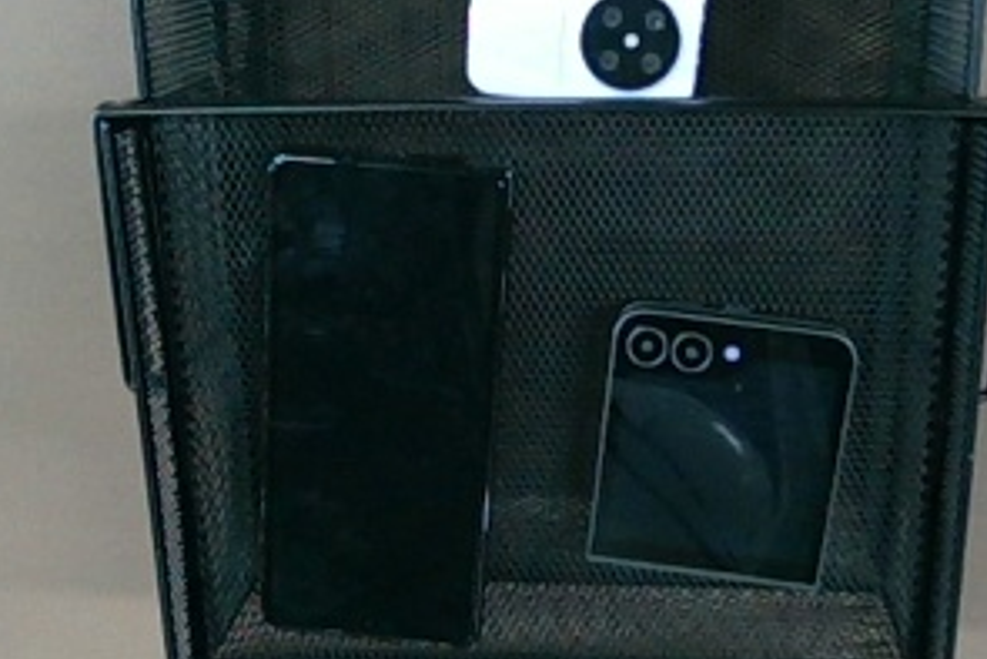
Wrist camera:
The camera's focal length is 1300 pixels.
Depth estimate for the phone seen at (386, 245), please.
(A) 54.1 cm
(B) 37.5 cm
B
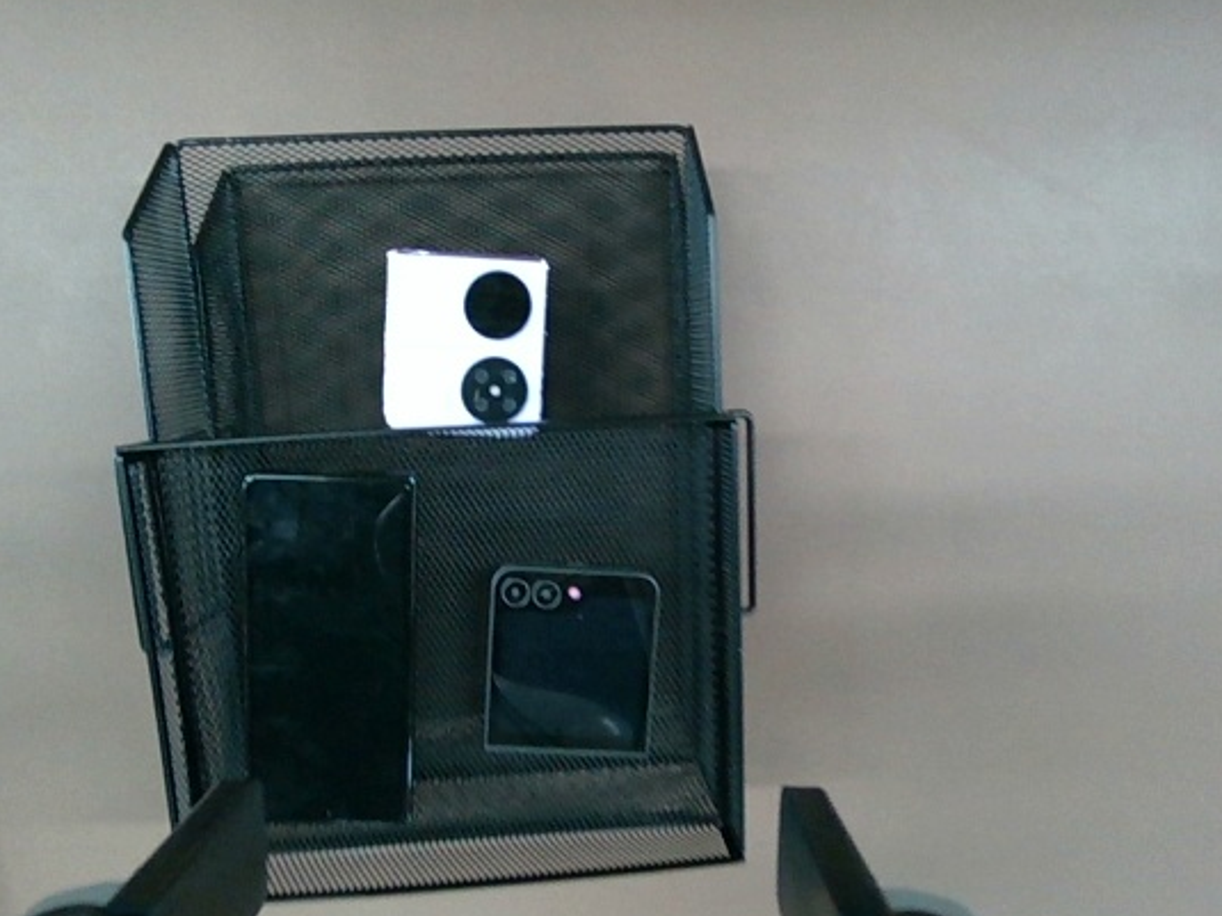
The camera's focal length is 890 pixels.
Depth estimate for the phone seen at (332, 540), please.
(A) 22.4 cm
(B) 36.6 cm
B
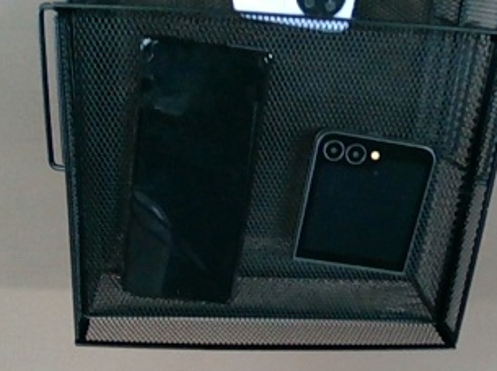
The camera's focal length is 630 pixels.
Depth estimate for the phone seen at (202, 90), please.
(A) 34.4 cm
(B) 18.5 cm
A
